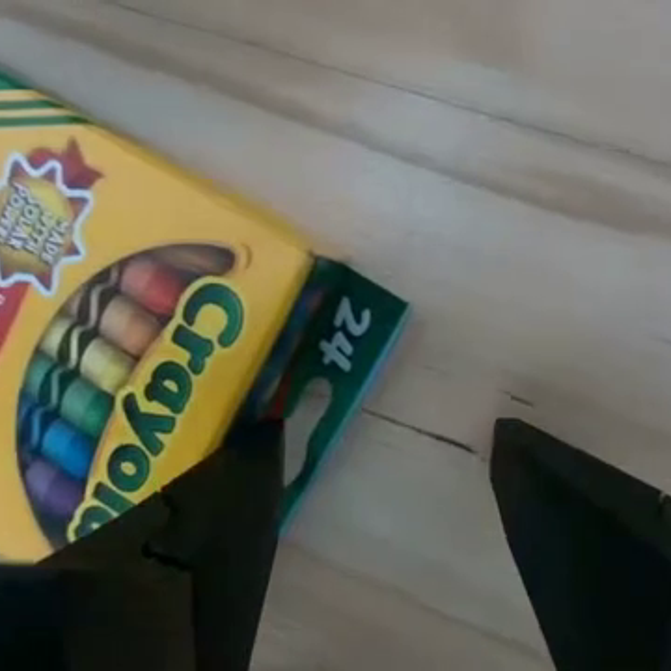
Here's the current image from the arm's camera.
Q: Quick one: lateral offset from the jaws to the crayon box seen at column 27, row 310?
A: Left 2.3 inches
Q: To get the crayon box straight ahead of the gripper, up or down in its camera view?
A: Up
